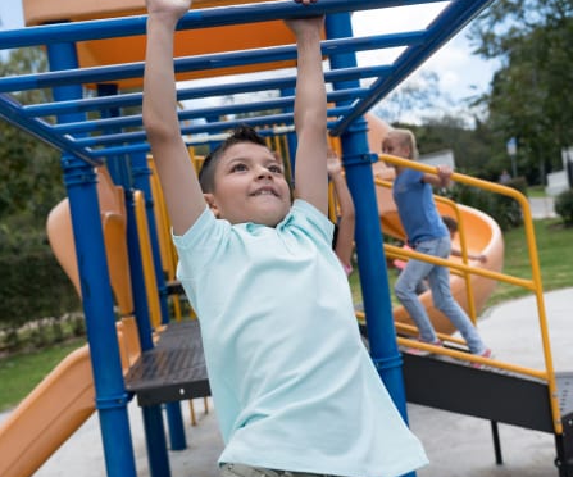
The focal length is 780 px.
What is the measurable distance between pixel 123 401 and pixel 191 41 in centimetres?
164

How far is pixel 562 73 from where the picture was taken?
16.6 metres

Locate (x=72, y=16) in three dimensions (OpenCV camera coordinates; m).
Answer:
(-0.76, -0.79, 2.81)

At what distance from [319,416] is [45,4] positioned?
1.98 metres

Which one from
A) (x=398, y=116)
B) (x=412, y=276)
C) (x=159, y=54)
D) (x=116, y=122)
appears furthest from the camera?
(x=398, y=116)

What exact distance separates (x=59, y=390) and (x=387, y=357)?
150 centimetres

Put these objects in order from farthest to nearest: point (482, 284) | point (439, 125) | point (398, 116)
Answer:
point (439, 125), point (398, 116), point (482, 284)

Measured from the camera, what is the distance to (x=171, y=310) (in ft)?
40.0

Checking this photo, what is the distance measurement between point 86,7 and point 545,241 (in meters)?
17.1

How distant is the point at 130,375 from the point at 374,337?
1.09 metres

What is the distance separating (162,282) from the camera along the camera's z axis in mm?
5526

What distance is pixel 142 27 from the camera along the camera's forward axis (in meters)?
1.52

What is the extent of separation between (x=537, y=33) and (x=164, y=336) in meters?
14.3

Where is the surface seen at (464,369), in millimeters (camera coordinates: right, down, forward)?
(799, 589, 3504)

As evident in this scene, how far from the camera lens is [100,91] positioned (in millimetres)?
4308

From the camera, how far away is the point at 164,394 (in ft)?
9.88

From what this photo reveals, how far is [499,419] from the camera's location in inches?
136

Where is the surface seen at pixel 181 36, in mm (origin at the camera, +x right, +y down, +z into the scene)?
(-458, -881, 3434)

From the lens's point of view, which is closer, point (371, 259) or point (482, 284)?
point (371, 259)

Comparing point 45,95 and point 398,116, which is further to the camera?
point 398,116

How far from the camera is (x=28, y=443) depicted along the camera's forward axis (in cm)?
348

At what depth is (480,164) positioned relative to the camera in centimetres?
3807

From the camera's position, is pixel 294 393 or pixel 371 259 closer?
pixel 294 393
